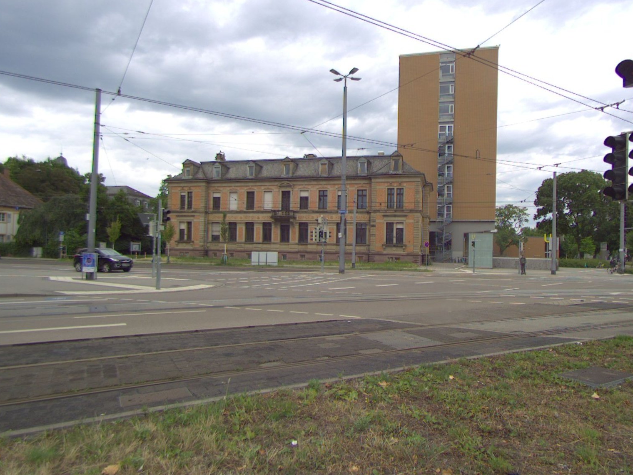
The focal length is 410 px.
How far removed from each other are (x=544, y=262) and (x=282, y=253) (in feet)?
117

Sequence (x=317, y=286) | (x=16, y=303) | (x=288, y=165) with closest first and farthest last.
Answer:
(x=16, y=303)
(x=317, y=286)
(x=288, y=165)

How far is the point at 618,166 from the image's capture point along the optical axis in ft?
21.7

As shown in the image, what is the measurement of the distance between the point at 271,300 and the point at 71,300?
5.51 metres

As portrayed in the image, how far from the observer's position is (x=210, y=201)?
193 feet

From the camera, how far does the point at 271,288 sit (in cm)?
1617

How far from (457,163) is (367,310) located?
70.7m

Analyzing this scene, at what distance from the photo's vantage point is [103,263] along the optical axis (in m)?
29.0

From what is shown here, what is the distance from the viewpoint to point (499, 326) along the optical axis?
27.6ft

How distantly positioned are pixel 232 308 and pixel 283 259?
128 feet

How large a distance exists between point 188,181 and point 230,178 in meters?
6.19

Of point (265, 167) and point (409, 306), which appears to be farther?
point (265, 167)

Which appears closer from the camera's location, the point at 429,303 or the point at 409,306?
the point at 409,306

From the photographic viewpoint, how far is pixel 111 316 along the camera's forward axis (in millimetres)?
8978

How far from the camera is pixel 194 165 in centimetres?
6056

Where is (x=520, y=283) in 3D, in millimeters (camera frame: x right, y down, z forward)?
(10447, 2269, 20411)

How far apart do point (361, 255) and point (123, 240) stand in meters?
37.1

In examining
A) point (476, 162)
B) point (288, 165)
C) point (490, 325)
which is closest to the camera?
point (490, 325)

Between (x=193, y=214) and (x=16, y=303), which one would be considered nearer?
(x=16, y=303)

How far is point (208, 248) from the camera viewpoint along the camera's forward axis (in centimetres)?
5852

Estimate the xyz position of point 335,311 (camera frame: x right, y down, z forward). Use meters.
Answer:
(0.46, 1.75, 10.07)

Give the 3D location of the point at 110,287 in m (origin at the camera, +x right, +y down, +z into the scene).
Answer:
(-7.73, 1.80, 15.83)

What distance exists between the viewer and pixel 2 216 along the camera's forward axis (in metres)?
65.0
